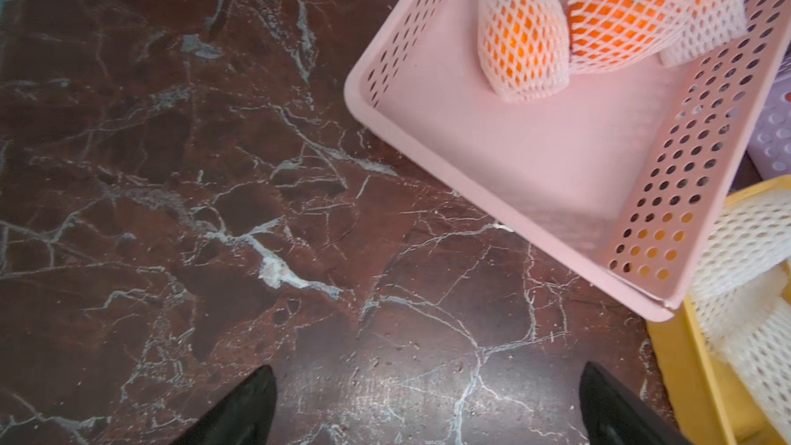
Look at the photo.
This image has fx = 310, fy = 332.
To move the smooth yellow tray at [721, 418] toward the middle of the image, do I slide it left or right?
Answer:
Left.
Bucketing x into two bins where bin 0 is the right half, which does the part of the pink basket at [603, 168] fall in, column 0 or column 1?
Answer:
Column 0.
